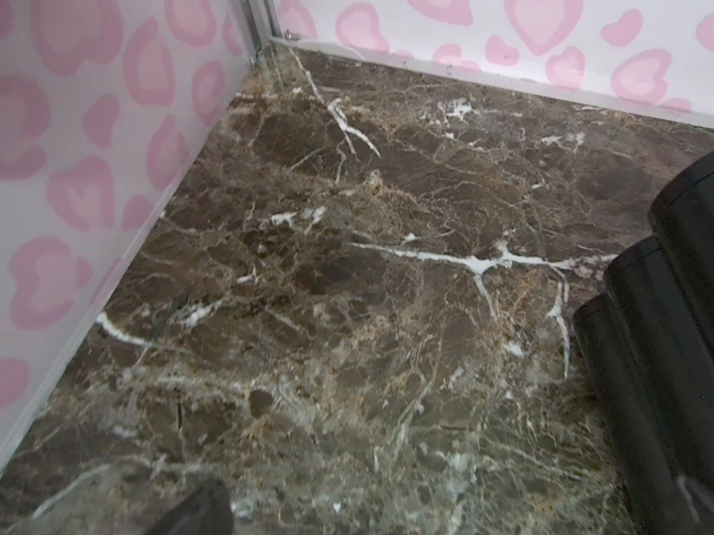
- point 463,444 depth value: 0.28 meters
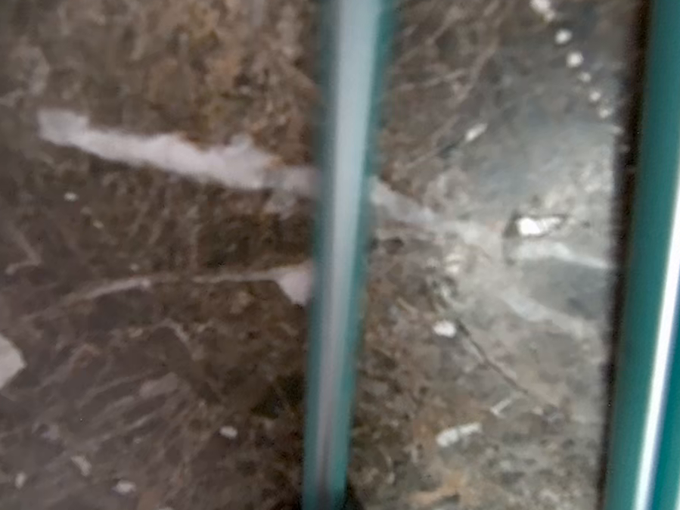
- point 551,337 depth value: 0.07 meters
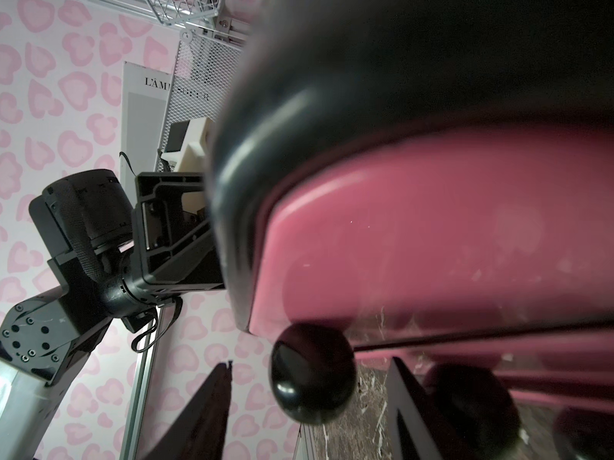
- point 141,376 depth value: 0.57 meters
